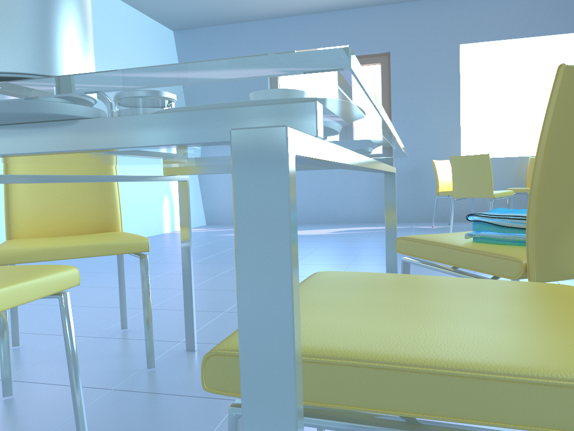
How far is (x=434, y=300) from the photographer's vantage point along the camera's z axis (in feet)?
1.97

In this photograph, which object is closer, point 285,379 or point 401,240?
point 285,379

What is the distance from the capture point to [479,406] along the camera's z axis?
14.9 inches

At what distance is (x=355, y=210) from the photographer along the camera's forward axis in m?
5.95

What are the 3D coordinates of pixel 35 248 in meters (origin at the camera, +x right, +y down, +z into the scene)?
(-0.65, 0.08, 1.28)

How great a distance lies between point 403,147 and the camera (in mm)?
1014

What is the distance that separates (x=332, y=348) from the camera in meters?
0.42

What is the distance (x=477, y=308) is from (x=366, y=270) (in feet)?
7.59

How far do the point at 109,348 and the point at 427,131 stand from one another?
480 cm

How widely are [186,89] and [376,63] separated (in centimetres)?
590

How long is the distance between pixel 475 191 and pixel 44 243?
3.67m

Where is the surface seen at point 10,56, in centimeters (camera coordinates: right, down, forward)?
(-20, -12, 36)

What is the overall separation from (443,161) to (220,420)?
15.3 feet

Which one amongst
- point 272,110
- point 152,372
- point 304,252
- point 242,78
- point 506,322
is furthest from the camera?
point 304,252

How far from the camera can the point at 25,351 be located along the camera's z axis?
1.63 m

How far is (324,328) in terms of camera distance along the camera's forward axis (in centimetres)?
48

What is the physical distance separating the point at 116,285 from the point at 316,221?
3.65m

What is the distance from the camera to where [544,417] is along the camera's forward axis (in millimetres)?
368

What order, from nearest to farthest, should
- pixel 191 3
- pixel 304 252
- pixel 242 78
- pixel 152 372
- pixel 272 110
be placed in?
pixel 242 78
pixel 272 110
pixel 152 372
pixel 304 252
pixel 191 3

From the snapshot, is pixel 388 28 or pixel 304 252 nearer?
pixel 304 252

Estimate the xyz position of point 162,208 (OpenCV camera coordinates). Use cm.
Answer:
(-137, -8, 549)

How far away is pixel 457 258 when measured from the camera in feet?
3.42

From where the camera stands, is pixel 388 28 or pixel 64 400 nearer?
pixel 64 400
